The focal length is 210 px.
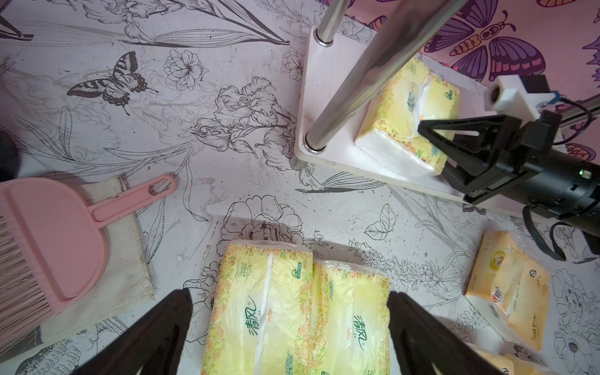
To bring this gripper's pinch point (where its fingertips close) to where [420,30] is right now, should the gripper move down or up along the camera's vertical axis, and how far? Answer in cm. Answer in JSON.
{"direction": "up", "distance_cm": 12.8}

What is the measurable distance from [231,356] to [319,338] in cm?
8.7

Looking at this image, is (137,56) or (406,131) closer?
(406,131)

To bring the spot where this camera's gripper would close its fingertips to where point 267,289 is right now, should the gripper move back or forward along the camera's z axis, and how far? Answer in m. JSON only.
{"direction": "forward", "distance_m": 0.113}

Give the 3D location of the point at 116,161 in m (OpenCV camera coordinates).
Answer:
(-0.197, -0.024, 0.238)

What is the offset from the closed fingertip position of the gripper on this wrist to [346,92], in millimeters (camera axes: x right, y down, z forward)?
(45, -119, 75)

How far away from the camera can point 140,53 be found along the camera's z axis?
282 mm

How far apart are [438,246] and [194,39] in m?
0.482

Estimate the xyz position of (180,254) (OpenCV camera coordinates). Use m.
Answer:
(-0.121, 0.073, 0.232)

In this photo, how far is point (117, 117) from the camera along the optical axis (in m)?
0.251

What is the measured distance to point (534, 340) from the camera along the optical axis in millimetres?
293

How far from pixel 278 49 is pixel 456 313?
475 mm

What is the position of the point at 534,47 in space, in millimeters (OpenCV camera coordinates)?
(527, -276, 454)

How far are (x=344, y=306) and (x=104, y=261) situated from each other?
0.250 meters

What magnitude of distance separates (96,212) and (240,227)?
0.143m

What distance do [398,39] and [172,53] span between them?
301 mm

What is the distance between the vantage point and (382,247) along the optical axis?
0.306m

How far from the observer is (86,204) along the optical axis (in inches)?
8.32

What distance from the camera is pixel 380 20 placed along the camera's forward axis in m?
0.448

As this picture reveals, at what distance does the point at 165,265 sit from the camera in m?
0.225

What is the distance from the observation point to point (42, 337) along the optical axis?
18.0cm

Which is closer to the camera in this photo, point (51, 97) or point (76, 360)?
point (76, 360)

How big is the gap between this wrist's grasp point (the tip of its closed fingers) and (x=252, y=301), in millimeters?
125

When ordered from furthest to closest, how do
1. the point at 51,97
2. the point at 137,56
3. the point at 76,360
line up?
1. the point at 137,56
2. the point at 51,97
3. the point at 76,360

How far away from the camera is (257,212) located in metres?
0.268

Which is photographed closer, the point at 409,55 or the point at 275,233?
the point at 409,55

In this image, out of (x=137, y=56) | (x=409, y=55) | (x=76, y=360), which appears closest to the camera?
(x=409, y=55)
